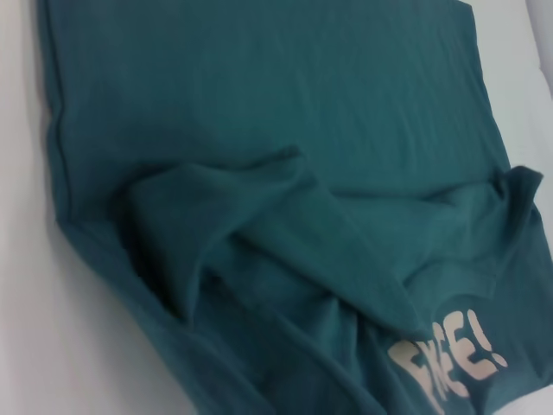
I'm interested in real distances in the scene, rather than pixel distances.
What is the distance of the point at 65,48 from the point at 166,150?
59 millimetres

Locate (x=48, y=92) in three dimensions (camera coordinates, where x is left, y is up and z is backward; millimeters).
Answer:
(88, 48, -212)

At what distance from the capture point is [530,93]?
2.593 ft

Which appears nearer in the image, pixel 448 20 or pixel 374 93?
pixel 374 93

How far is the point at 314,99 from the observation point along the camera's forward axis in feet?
1.139

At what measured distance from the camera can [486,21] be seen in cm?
70.7

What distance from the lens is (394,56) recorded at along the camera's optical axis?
0.454 metres

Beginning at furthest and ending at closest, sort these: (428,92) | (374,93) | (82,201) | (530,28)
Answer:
(530,28), (428,92), (374,93), (82,201)

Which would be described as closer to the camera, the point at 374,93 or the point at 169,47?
the point at 169,47

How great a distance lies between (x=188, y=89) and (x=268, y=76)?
6.7 centimetres

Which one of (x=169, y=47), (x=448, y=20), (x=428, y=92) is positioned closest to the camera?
(x=169, y=47)

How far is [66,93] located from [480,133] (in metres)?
0.448

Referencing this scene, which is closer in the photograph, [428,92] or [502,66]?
[428,92]

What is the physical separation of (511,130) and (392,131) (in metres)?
0.324

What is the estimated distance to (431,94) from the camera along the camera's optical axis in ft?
1.617

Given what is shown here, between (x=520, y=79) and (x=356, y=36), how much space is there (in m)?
0.464

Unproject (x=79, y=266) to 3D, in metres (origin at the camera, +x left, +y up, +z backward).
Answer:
(0.074, -0.021, -0.205)

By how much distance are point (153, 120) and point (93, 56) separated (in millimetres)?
37

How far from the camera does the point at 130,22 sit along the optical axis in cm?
24.7

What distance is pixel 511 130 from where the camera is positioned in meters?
0.665

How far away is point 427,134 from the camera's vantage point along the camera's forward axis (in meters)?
0.464

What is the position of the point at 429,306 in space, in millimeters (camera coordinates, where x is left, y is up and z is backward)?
(-117, -70, -389)

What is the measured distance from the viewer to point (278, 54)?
1.078 ft
